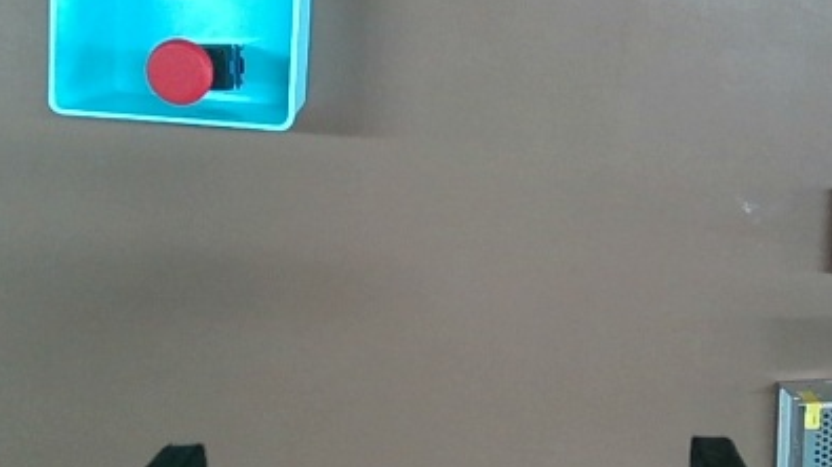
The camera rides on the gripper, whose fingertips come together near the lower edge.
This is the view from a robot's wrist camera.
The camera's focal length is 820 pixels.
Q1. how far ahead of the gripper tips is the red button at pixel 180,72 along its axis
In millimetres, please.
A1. 321

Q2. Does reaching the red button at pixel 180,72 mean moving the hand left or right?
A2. left

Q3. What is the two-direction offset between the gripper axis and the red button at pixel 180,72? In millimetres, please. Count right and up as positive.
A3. [-181, 81]

